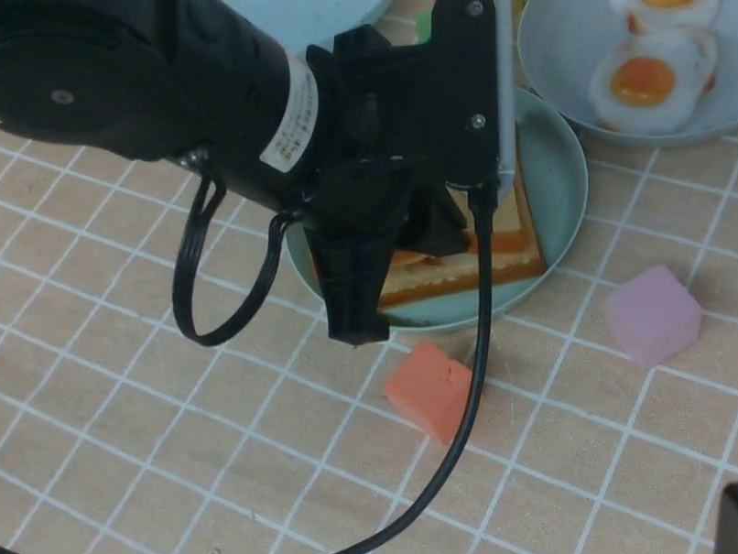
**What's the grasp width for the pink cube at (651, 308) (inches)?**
Maybe 1.7 in.

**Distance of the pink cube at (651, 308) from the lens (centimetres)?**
41.8 cm from the camera.

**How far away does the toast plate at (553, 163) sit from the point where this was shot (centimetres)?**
50.7 cm or so.

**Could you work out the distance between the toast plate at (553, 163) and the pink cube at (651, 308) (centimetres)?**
That's roughly 13.4 cm.

